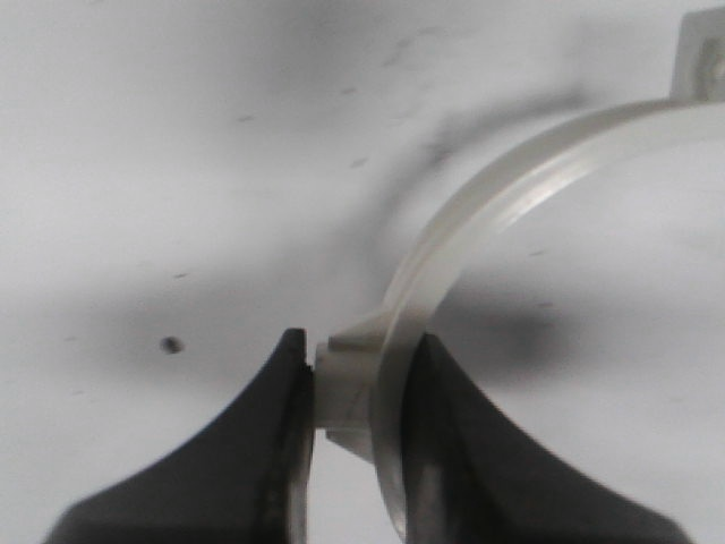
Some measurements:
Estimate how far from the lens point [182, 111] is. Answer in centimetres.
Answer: ~13.5 centimetres
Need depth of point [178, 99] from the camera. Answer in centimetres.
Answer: ~13.4 centimetres
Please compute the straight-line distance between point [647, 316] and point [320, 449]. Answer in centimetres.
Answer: ~10.3 centimetres
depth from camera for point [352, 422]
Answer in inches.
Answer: ~4.7 inches
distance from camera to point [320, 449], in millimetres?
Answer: ~163 millimetres
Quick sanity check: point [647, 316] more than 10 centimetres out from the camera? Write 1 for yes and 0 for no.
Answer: 1
